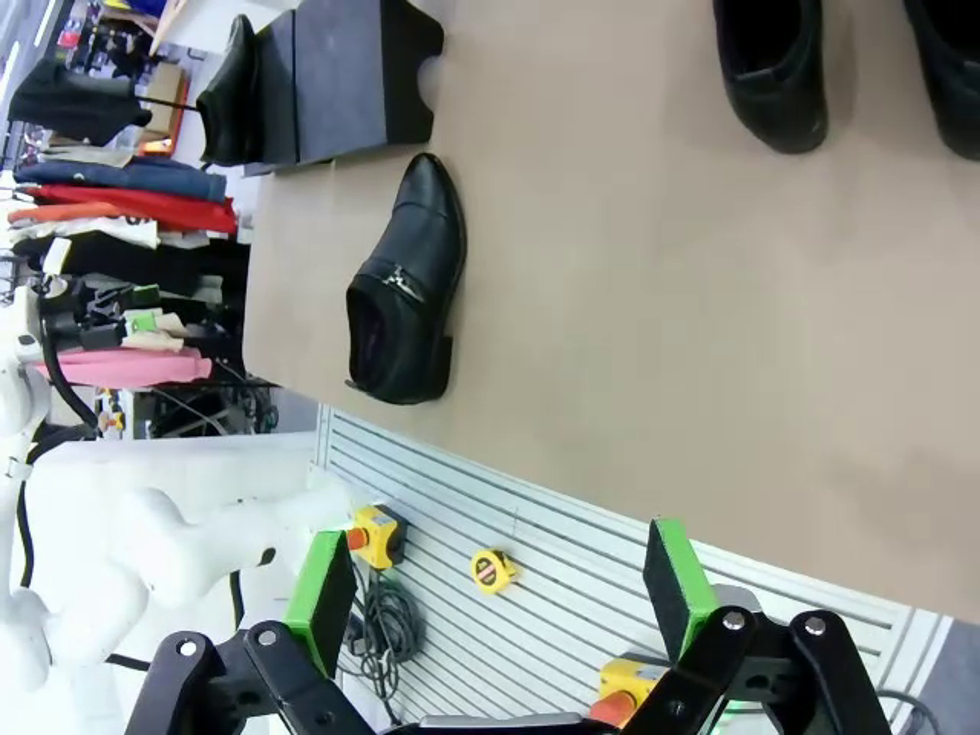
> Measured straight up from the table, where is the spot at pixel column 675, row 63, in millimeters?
0 mm
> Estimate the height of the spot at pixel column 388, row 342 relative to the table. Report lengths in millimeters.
77 mm
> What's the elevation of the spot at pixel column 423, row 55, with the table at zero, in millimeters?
31 mm
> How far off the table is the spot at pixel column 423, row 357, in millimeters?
46 mm
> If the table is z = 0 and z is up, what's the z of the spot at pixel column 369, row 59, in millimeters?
87 mm
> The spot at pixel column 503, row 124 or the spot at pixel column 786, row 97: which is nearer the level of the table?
the spot at pixel column 503, row 124
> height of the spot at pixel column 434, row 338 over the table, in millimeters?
34 mm
